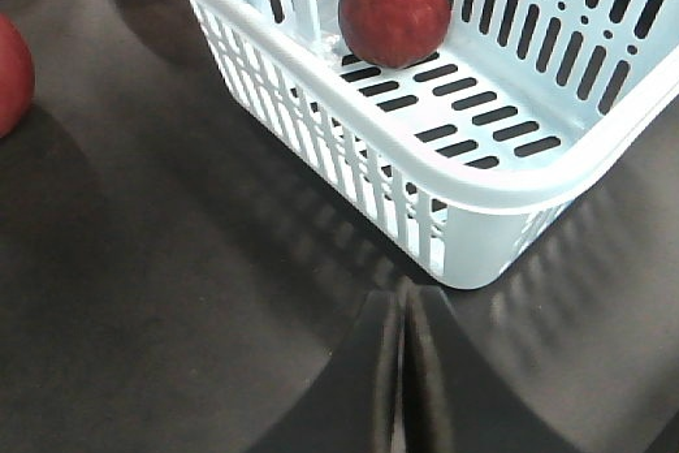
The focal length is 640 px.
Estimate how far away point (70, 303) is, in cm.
35.7
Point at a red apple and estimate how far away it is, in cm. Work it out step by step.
Location: (394, 11)
Edges: (340, 1), (448, 1)
Apparent size = 448 − 340 = 108 px
True size ≈ 6.9 cm
Distance from the camera = focal length × true size / apparent size = 640 × 6.9 / 108 = 40.9 cm
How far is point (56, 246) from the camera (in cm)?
37.6
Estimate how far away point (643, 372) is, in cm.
33.4
